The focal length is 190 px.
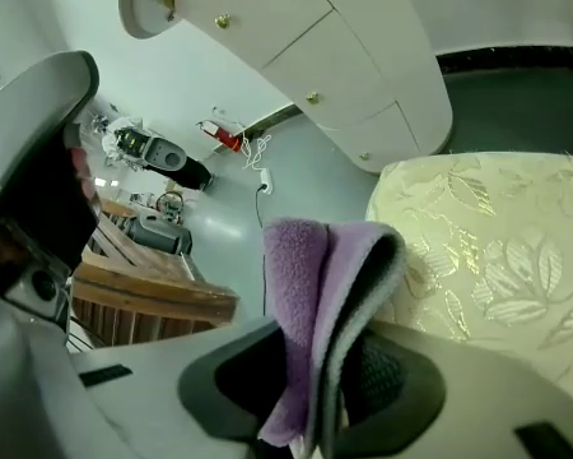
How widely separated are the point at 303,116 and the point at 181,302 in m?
1.339

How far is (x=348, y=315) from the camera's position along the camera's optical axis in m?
0.079

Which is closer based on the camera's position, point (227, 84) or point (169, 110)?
point (227, 84)

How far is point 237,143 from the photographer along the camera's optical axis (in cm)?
184.2

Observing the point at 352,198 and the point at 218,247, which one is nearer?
the point at 352,198

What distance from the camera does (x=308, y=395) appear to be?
8.1 centimetres

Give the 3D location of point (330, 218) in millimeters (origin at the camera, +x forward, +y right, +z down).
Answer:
(740, 172, -42)

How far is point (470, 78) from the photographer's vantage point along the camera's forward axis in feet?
1.304

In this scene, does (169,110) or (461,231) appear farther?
(169,110)

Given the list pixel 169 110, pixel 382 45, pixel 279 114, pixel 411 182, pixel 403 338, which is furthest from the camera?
pixel 169 110

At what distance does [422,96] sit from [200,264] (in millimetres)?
1844

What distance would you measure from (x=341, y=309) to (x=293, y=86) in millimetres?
434

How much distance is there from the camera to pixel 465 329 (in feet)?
0.187

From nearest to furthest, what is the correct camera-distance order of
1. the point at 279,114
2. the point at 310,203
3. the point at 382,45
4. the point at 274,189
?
1. the point at 382,45
2. the point at 310,203
3. the point at 274,189
4. the point at 279,114

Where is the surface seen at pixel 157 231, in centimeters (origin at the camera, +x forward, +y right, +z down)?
(199.8, -145.1, 3.4)

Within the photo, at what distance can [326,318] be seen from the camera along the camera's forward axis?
0.077 meters

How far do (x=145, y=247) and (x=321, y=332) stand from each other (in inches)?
81.26

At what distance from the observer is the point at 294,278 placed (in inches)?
3.29

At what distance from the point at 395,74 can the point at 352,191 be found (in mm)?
459

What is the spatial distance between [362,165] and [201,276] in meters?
1.515

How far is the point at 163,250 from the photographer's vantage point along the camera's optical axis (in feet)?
6.544

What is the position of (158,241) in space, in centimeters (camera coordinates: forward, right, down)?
(196.6, -141.1, 14.3)

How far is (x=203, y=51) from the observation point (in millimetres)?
955
